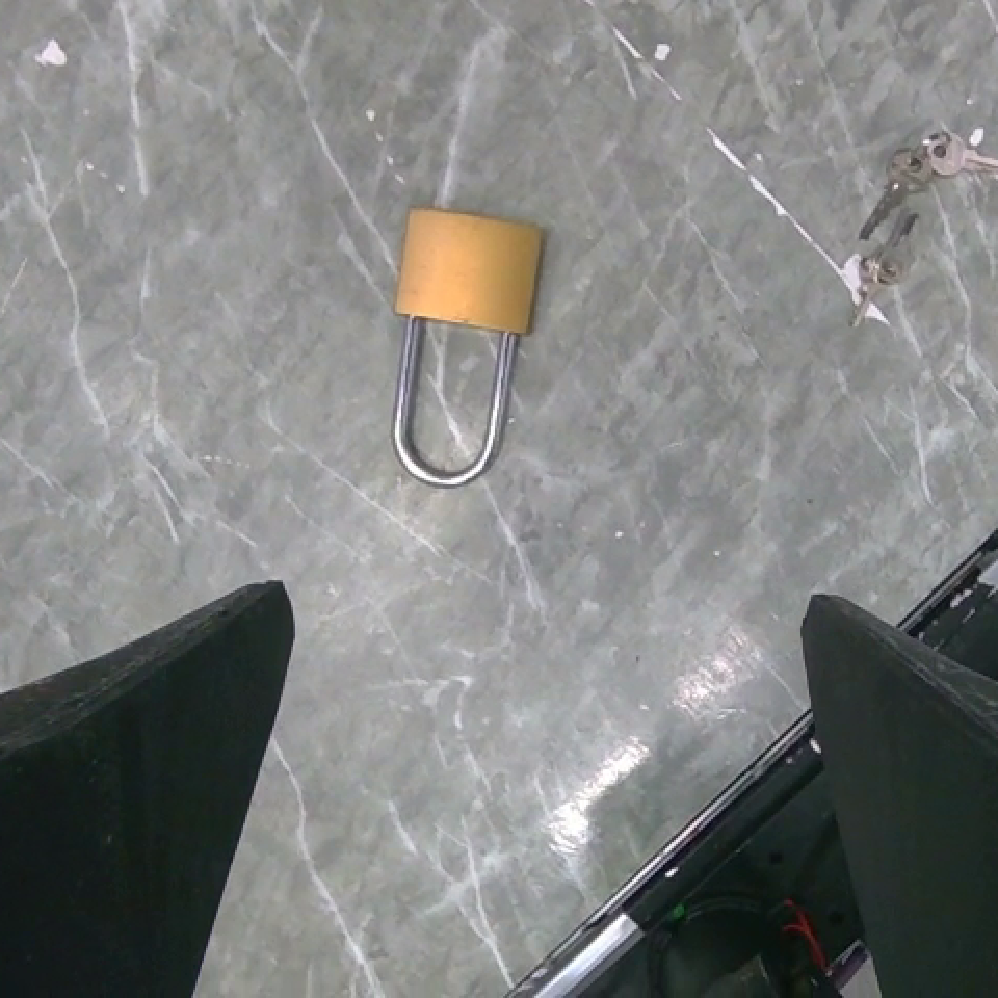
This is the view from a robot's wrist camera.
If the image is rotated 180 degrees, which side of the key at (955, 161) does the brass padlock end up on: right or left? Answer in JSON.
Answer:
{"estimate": "right"}
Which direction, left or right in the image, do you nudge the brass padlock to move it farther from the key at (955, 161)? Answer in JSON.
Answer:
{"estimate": "left"}
